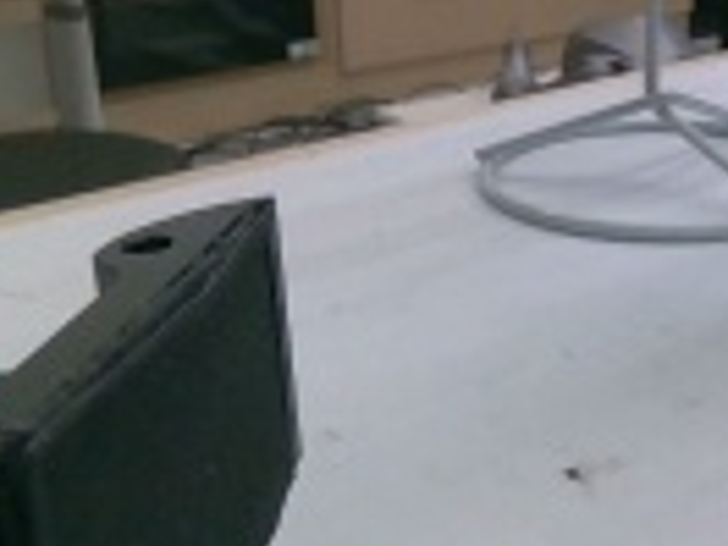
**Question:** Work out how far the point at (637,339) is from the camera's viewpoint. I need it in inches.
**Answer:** Looks like 12 inches.

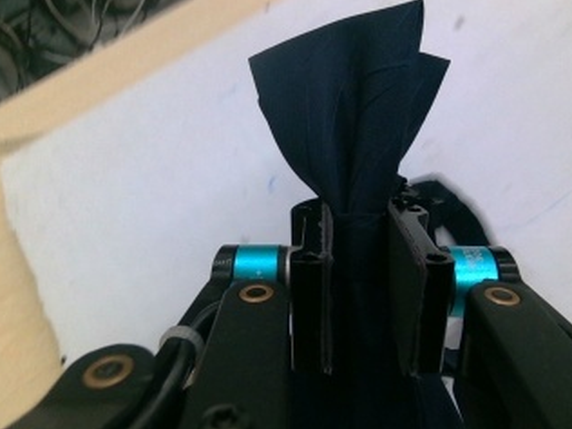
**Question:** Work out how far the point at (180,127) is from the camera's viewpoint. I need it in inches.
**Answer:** Looks like 9 inches.

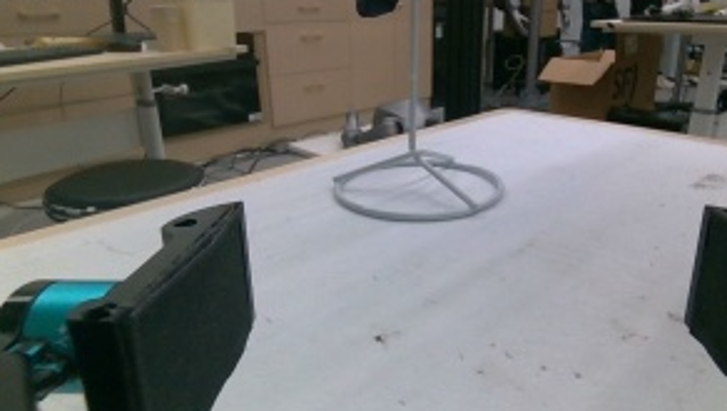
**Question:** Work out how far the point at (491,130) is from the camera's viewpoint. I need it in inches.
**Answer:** Looks like 24 inches.

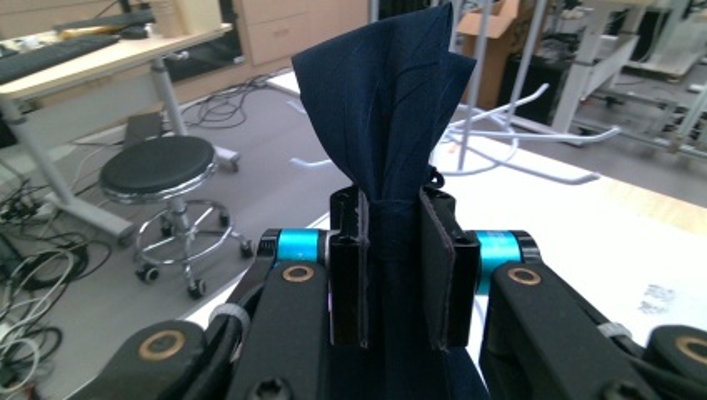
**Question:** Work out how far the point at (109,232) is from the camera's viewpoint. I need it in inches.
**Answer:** Looks like 54 inches.

